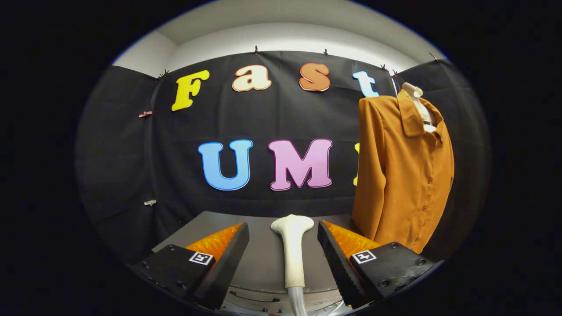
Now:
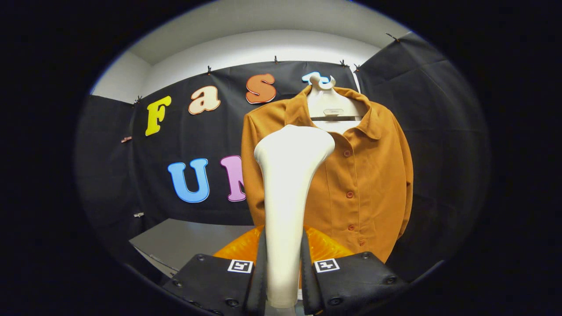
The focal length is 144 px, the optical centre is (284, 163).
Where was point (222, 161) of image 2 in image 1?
[270, 145]
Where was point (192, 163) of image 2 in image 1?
[232, 144]
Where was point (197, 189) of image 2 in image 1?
[235, 175]
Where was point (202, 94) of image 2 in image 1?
[249, 72]
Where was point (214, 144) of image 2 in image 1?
[262, 125]
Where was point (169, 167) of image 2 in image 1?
[200, 147]
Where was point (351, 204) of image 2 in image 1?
[428, 188]
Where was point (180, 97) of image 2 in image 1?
[221, 73]
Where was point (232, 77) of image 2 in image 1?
[283, 61]
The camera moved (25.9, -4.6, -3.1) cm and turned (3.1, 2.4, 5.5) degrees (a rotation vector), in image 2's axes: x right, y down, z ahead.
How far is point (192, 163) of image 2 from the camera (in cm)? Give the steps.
Same point in image 1: (232, 144)
Lens distortion: too large to triangulate
Depth by eye ~ 79.5 cm
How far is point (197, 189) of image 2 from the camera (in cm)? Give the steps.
Same point in image 1: (235, 175)
Lens distortion: too large to triangulate
Depth by eye ~ 80.9 cm
